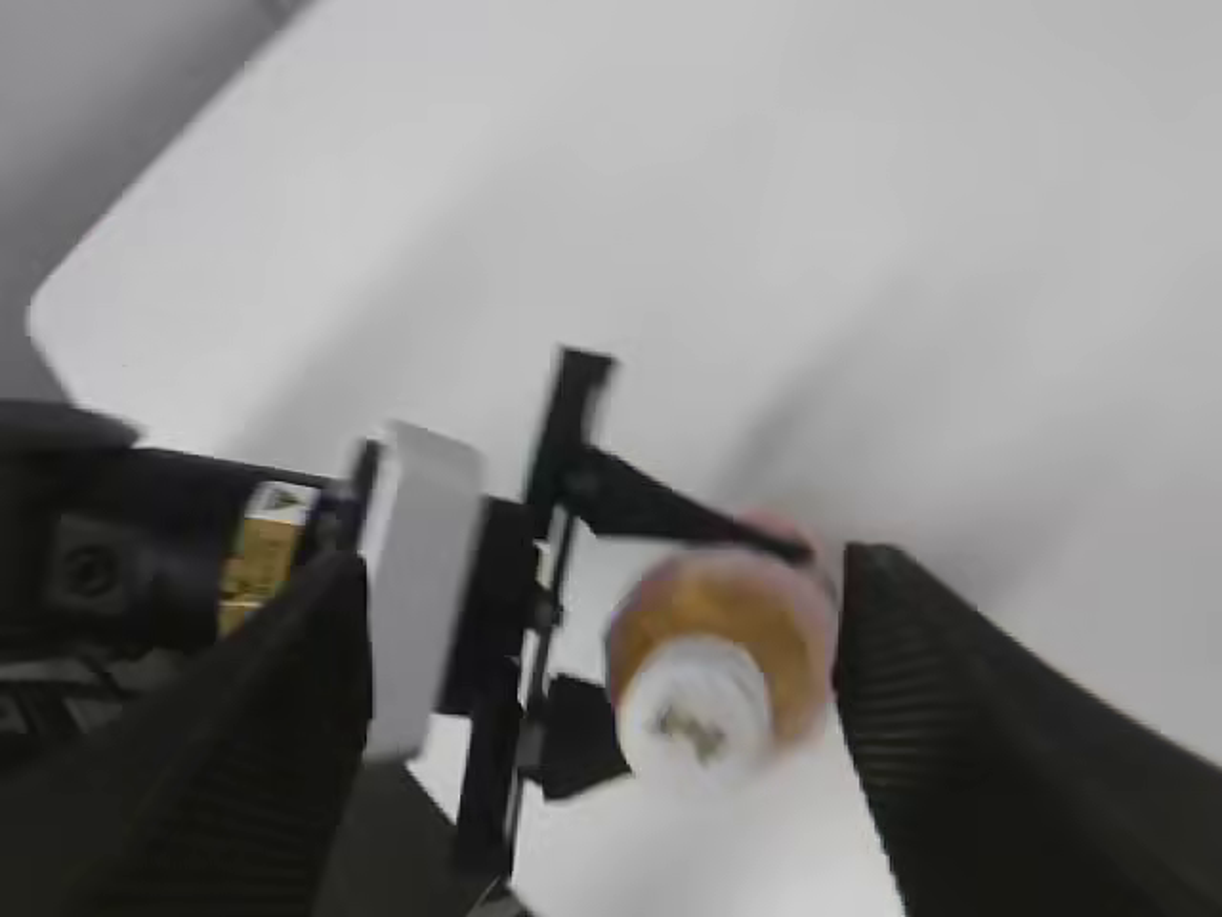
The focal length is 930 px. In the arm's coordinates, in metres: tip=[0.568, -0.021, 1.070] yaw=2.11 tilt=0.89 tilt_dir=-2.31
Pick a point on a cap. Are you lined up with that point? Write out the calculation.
Cap: pixel (697, 719)
Spot straight below the gripper: (739, 698)
Gap right in the image ≈ -0.009 m
Gap up in the image ≈ -0.004 m
Image right, in the arm's axes = (cos(yaw), sin(yaw)) = (cos(2.11), sin(2.11)) = (-0.513, 0.858)
Image up, in the arm's axes = (-sin(yaw), cos(yaw)) = (-0.858, -0.513)
Move = gap right × image right + gap up × image up = -0.009 × (-0.513, 0.858) + (-0.004) × (-0.858, -0.513) = (0.008, -0.006) m
Target = tip + move = (0.568, -0.021) + (0.008, -0.006) = (0.576, -0.027) m
Distance to move = √(0.008² + (-0.006)²) = 0.010 m
Lined up (within 0.02 m)? 0.010 < 0.02, so yes
